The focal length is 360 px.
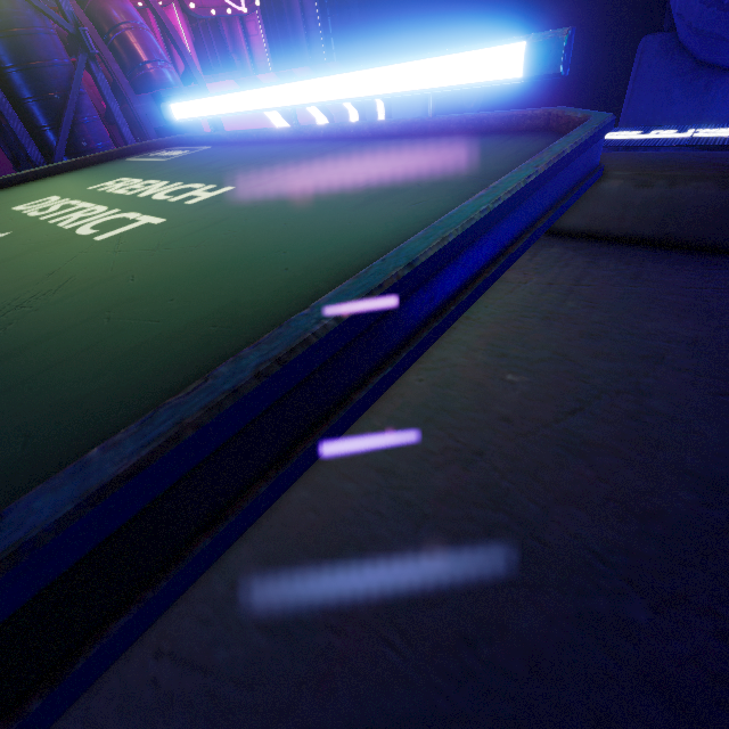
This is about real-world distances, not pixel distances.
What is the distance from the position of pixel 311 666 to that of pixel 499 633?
555 millimetres

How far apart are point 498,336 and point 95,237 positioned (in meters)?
2.81

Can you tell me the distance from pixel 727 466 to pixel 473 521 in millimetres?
956

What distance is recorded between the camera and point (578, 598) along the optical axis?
1095 millimetres

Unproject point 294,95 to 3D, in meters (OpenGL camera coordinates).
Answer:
(-0.87, 3.35, -4.54)

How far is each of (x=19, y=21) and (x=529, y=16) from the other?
5117 cm

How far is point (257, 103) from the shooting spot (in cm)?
500

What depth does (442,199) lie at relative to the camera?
2.09 m

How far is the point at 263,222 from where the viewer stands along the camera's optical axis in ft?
7.40

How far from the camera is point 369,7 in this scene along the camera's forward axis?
4897cm

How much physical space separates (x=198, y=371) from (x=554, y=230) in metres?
3.05

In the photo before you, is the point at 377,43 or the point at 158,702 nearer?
the point at 158,702

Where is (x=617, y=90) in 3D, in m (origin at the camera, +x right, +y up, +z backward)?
(26.60, 28.75, -38.25)

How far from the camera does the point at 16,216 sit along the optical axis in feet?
11.9

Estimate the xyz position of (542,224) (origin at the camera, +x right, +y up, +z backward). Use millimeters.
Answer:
(1009, 790, -2062)

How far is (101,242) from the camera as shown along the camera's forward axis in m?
2.46

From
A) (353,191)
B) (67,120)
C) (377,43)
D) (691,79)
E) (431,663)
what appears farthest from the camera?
(377,43)

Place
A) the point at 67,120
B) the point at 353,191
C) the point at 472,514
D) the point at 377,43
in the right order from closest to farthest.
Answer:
1. the point at 472,514
2. the point at 353,191
3. the point at 67,120
4. the point at 377,43

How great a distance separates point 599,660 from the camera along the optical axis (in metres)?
0.98

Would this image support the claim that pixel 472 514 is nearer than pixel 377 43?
Yes

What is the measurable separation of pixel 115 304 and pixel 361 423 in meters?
1.24

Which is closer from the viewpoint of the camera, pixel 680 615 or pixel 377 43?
pixel 680 615

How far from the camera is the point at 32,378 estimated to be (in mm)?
1254
